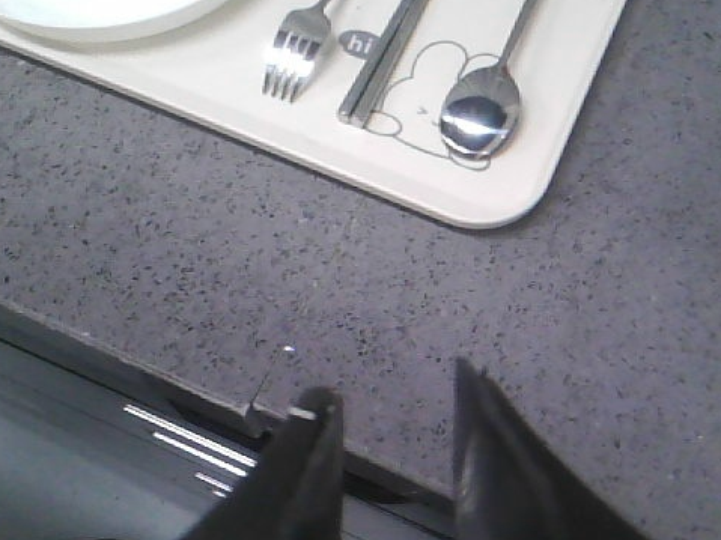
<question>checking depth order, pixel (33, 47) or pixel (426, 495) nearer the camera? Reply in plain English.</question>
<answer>Looking at pixel (33, 47) and pixel (426, 495), what sits nearer the lens is pixel (426, 495).</answer>
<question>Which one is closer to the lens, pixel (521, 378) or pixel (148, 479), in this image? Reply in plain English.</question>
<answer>Between pixel (521, 378) and pixel (148, 479), the one that comes first in depth is pixel (521, 378).</answer>
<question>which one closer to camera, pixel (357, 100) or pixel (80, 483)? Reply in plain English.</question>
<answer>Comparing pixel (357, 100) and pixel (80, 483), the smaller distance from the camera belongs to pixel (357, 100).</answer>
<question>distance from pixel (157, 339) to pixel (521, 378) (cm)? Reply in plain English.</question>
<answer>As the crow flies, pixel (157, 339) to pixel (521, 378) is 15.0 centimeters.</answer>
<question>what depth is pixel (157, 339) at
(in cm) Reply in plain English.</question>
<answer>Pixel (157, 339) has a depth from the camera of 31.1 centimeters.</answer>
